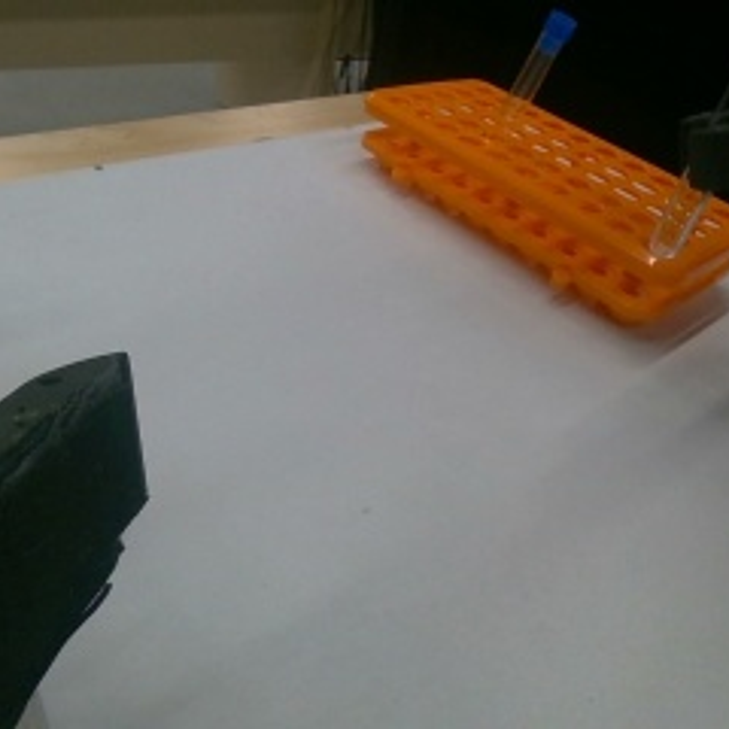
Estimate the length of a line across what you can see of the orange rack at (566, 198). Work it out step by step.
Physical size ≈ 24.4 cm
Edge pixels: (368, 108), (712, 282)
Apparent size = √((712 - 368)² + (282 - 108)²) = 386 px
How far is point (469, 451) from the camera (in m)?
0.275
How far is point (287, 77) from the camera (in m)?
1.823
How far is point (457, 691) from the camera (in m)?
0.197
